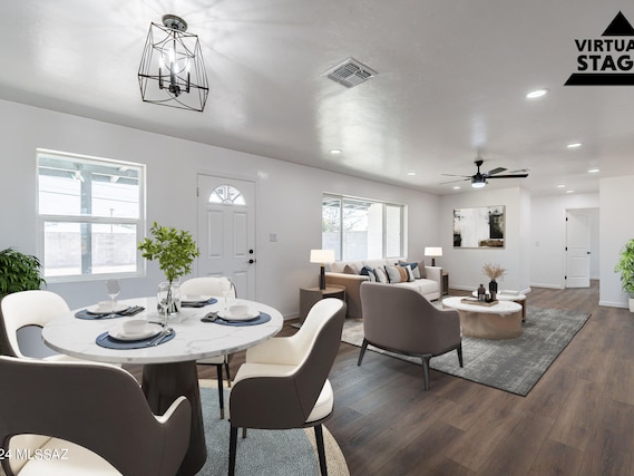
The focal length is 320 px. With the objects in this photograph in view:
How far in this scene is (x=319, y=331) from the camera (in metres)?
1.44

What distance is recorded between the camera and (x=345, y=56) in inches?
83.6

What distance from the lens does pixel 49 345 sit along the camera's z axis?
4.46ft

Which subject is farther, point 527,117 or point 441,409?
point 527,117

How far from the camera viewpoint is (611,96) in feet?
8.50

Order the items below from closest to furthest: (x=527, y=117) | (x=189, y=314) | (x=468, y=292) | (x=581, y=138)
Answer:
(x=189, y=314)
(x=527, y=117)
(x=581, y=138)
(x=468, y=292)

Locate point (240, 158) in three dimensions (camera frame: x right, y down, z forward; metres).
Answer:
(-1.06, -1.10, 4.50)

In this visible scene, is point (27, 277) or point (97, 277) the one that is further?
point (97, 277)

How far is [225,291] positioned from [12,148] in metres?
2.59

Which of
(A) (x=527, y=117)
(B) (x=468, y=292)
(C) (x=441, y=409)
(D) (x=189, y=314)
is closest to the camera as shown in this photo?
(D) (x=189, y=314)

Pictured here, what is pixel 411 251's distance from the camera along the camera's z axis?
7.41m

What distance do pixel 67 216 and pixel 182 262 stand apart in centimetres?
231

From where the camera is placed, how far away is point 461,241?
7902mm

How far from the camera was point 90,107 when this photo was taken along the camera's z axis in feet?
9.94

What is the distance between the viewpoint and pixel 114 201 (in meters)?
3.58

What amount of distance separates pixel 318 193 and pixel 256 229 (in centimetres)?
134

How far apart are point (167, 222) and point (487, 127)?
3.76 m

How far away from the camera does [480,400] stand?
247 cm

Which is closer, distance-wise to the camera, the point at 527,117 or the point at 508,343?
the point at 527,117

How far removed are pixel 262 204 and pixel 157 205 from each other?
1.43 m

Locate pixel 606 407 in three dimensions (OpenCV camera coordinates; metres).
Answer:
(2.18, 1.27, 2.33)

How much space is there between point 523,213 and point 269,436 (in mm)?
7370

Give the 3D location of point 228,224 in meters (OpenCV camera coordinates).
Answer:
(-1.18, -0.18, 4.39)
